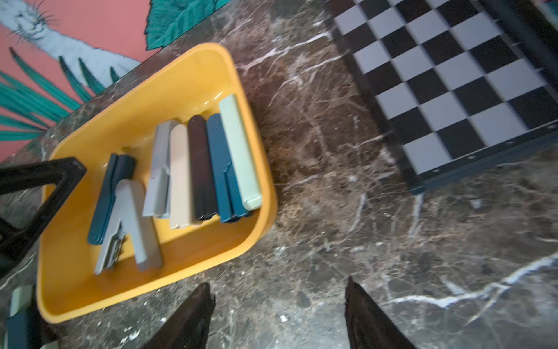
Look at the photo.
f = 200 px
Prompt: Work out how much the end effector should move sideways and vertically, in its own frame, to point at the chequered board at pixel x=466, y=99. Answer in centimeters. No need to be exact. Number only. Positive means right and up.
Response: [17, 7]

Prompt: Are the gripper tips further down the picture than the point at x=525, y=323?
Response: no

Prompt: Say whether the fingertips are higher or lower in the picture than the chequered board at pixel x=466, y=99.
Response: lower

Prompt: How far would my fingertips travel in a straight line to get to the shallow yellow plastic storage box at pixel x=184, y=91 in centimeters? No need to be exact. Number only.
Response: 30

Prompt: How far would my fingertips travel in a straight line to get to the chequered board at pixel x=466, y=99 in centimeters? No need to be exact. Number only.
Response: 22

